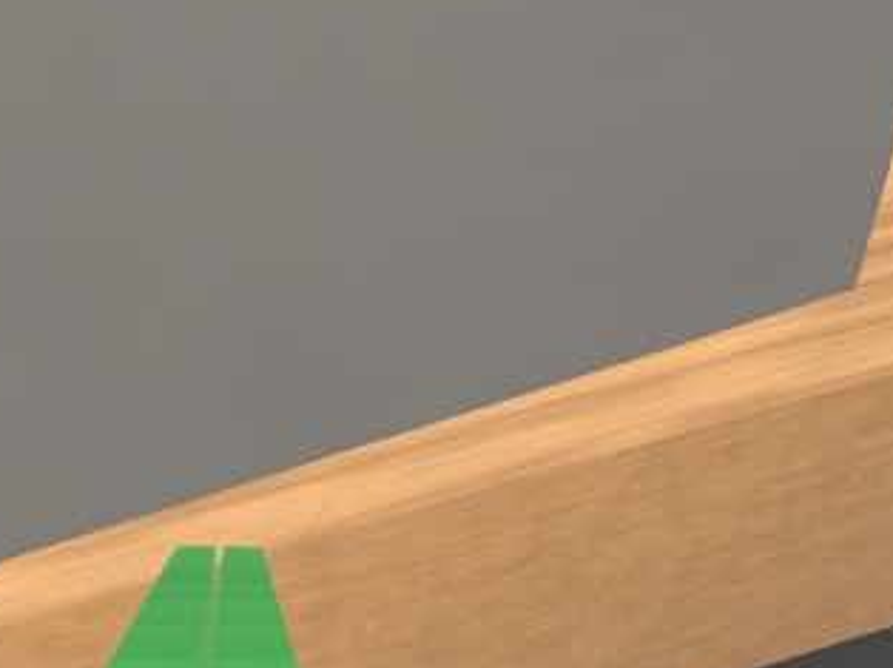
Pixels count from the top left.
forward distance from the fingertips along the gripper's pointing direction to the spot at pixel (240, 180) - 7.2 cm.
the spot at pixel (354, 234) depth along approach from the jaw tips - 8.1 cm.
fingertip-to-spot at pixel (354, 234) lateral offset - 1.4 cm to the right.
